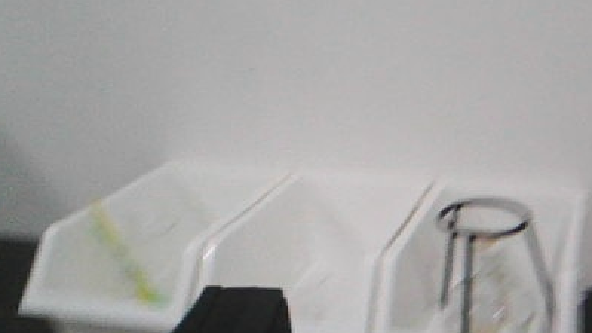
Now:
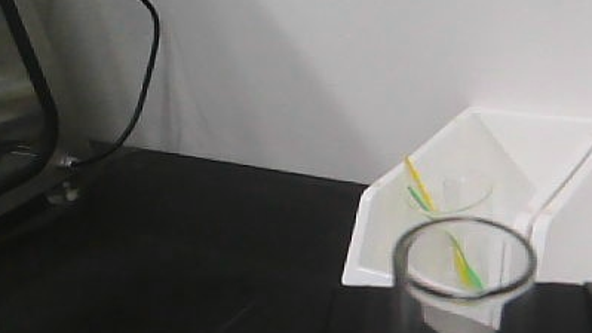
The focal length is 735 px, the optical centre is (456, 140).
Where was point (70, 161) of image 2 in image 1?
out of view
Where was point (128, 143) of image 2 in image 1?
out of view
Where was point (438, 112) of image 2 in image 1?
[136, 167]
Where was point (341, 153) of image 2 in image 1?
[35, 213]
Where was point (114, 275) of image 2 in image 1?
out of view
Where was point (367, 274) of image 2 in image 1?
[44, 303]
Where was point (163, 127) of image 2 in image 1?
out of view
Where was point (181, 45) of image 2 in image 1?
out of view
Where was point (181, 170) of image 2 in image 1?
out of view
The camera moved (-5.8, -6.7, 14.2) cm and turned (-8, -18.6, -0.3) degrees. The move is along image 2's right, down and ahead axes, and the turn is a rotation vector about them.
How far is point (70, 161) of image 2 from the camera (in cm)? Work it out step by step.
Match in image 1: out of view, so can't triangulate
Depth ≈ 94.7 cm
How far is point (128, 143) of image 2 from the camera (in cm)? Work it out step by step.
Match in image 1: out of view, so can't triangulate
Depth ≈ 109.1 cm
